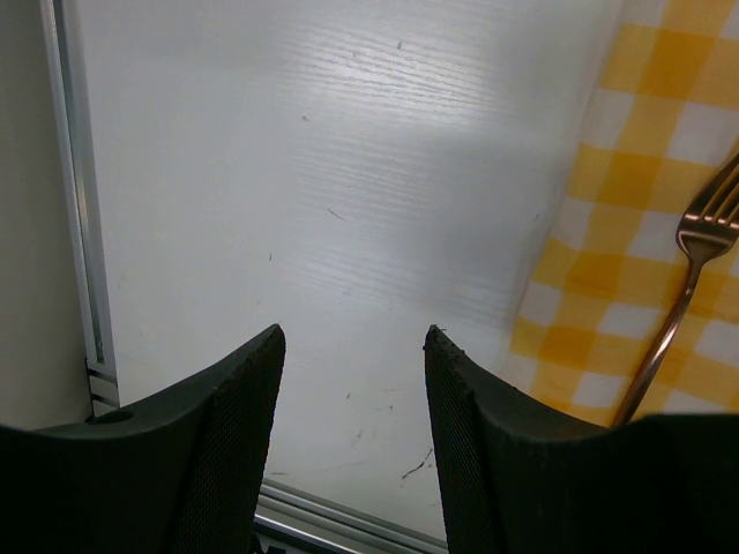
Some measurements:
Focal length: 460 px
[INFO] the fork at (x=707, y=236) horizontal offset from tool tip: Right: 6.8 inches.
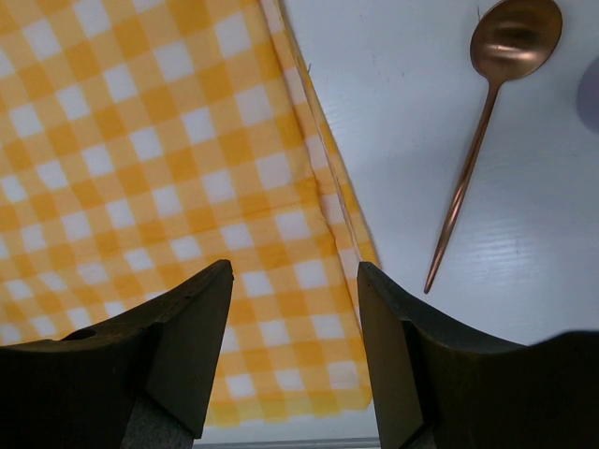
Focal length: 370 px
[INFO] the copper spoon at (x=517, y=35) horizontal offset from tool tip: Right: 5.2 inches.
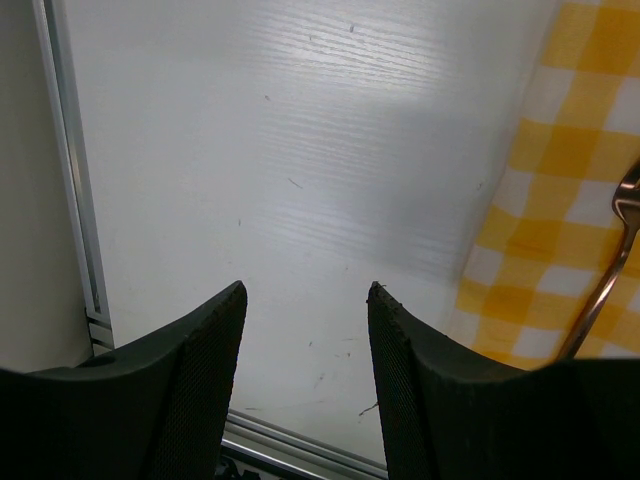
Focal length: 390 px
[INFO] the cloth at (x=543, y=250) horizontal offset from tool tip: Right: 5.3 inches.
